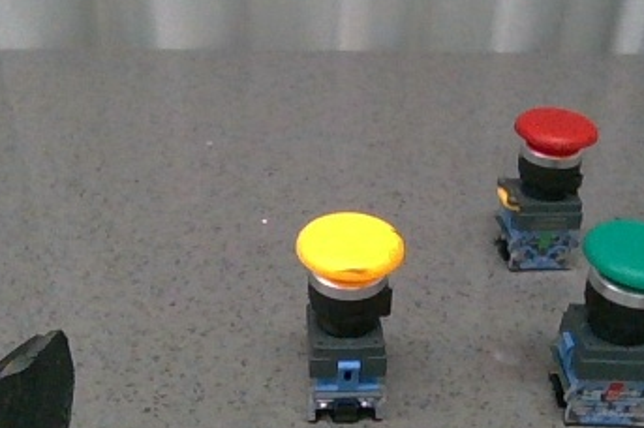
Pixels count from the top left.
Operator: A hand sweeping in sideways from the left side of the frame would come level with which one first, the yellow button at (x=348, y=246) or the green button at (x=641, y=256)?
1: the green button 2: the yellow button
Robot: 2
Operator: Suppose someone mistakenly exchanged the positions of the green button at (x=641, y=256) and the yellow button at (x=348, y=246). Would the green button at (x=641, y=256) end up on the left or right of the yellow button at (x=348, y=246) from this camera's view?
1: right 2: left
Robot: 2
